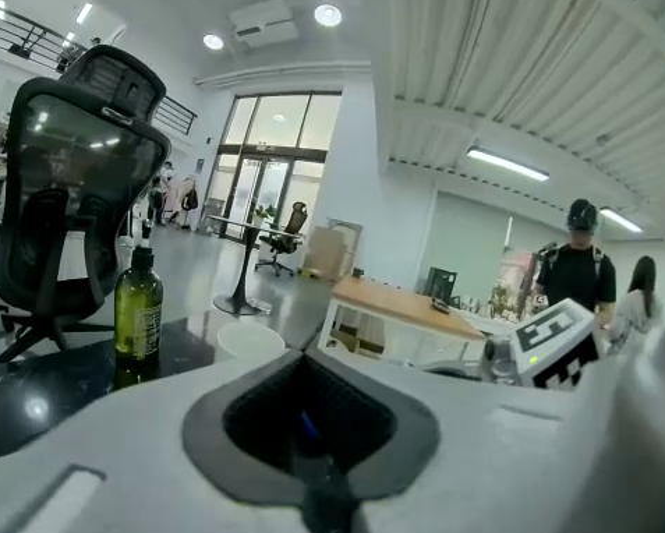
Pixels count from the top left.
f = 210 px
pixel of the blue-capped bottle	Not in view.
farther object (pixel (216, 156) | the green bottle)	Pixel (216, 156).
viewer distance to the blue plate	Not in the image.
